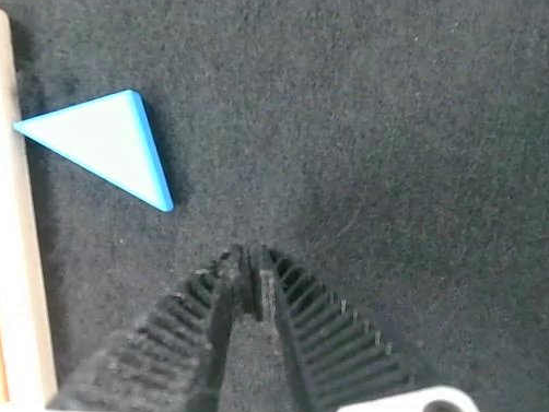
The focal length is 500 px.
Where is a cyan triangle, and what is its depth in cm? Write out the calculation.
Pixel: (103, 133)
Endpoints: (91, 170), (134, 92)
Size in pixels = sqrt((134 - 91)^2 + (170 - 92)^2) = 89 px
True size ≈ 2.5 cm
Depth = focal length * true size / size in pixels = 500 * 2.5 / 89 = 14.0 cm
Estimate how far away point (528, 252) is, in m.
0.145
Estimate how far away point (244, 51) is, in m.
0.140
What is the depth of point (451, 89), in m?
0.141
